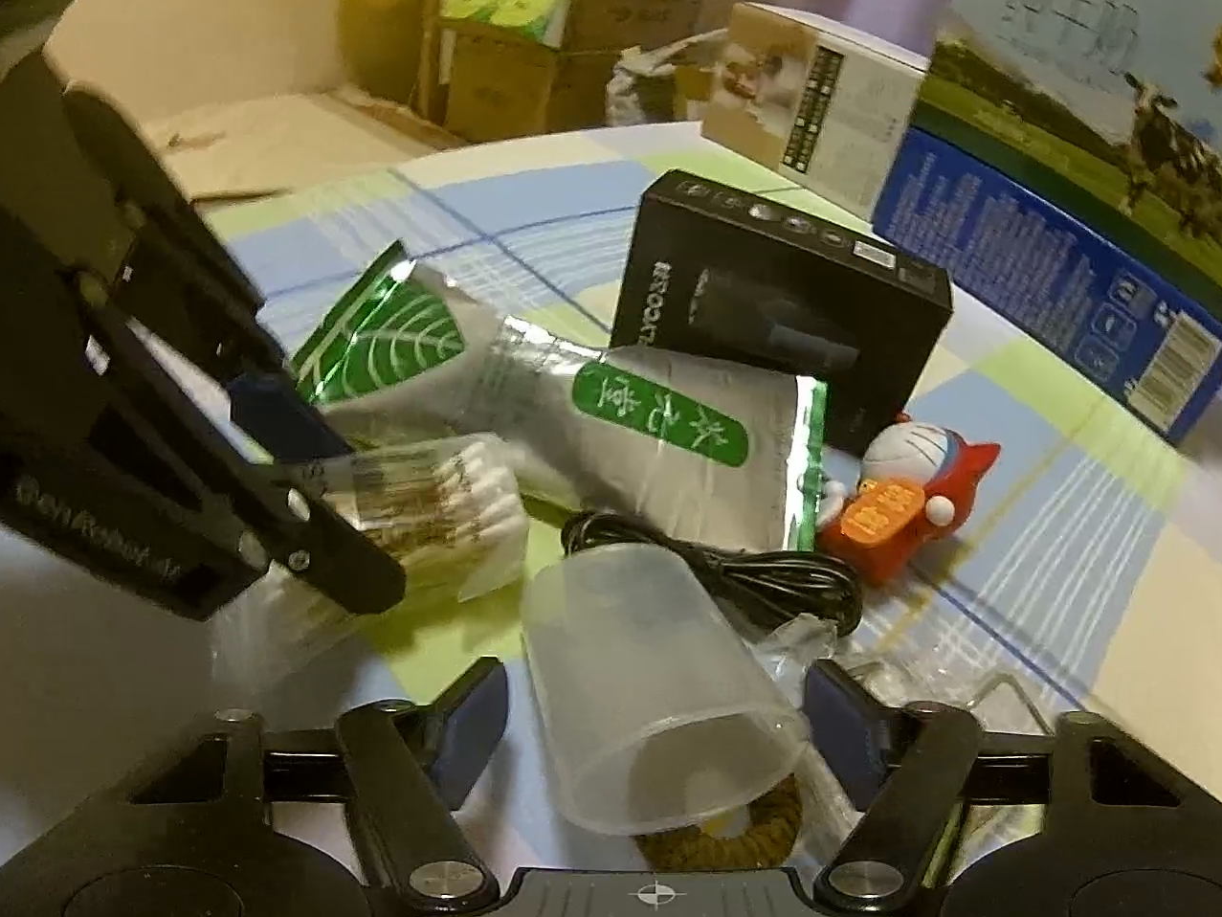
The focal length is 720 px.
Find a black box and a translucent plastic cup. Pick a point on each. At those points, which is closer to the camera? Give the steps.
Black box: pixel (728, 273), depth ≈ 26.6 cm
Translucent plastic cup: pixel (664, 723), depth ≈ 11.8 cm
Compare the depths: 11.8 < 26.6
Answer: translucent plastic cup
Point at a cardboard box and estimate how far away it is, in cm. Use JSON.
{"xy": [1089, 65], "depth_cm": 33.1}
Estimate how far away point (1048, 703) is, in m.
0.224
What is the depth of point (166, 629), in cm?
16.8
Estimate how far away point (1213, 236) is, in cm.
32.1
